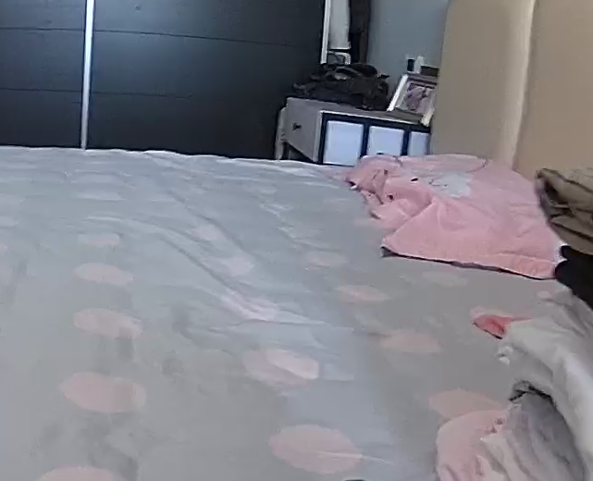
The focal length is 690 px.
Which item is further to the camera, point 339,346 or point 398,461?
point 339,346

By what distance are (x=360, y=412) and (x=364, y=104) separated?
72.32 inches

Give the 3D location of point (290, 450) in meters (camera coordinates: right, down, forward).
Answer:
(-0.001, 0.156, 0.506)

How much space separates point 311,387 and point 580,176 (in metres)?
0.315

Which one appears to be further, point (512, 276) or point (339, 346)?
point (512, 276)

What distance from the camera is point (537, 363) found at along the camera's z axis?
415mm

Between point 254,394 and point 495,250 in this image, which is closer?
point 254,394

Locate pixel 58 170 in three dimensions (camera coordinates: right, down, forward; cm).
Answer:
(-47.9, -14.9, 135.4)

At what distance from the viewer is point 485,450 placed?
0.495 m

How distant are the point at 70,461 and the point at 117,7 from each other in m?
2.356

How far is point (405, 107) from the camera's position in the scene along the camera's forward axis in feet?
6.848

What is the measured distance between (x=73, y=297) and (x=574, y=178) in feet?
1.752

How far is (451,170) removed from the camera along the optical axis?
4.729ft

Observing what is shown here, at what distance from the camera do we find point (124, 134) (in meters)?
2.608

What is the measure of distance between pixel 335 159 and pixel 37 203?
102.6cm

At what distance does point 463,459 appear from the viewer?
499mm

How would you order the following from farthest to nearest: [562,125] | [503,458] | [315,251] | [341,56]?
[341,56], [562,125], [315,251], [503,458]

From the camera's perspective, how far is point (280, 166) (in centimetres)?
167.2

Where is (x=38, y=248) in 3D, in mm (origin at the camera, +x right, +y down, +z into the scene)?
(-338, 7, 867)

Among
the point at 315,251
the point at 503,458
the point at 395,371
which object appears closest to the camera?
the point at 503,458

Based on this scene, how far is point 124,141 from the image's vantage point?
2.617 m

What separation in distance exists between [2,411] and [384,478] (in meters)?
0.295

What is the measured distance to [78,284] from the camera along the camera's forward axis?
0.768m
